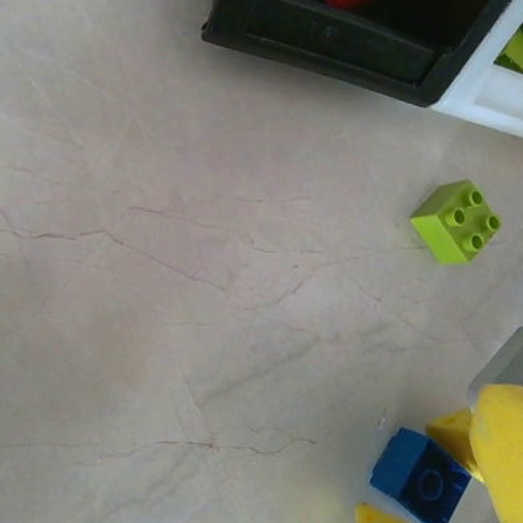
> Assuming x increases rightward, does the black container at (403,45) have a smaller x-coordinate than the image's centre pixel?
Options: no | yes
no
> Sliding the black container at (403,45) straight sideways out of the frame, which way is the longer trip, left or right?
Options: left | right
left
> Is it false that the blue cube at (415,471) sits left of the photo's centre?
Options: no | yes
yes
